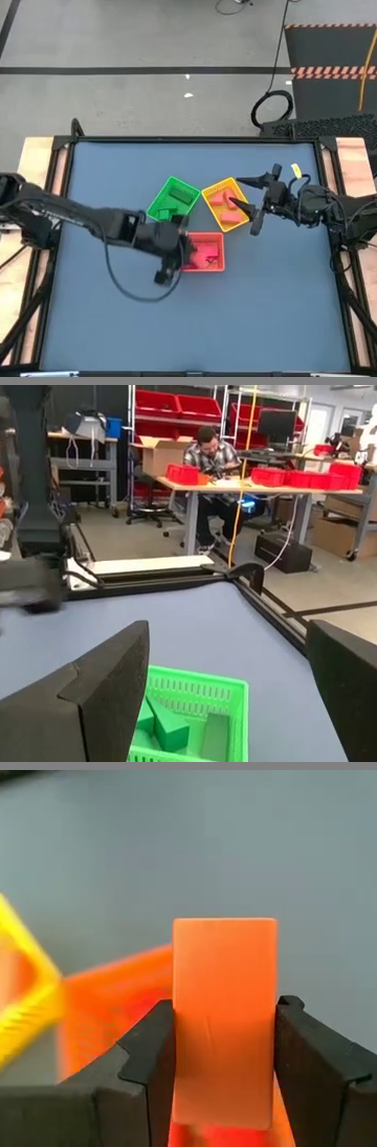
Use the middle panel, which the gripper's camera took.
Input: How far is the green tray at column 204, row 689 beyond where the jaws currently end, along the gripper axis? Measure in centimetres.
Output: About 21 cm.
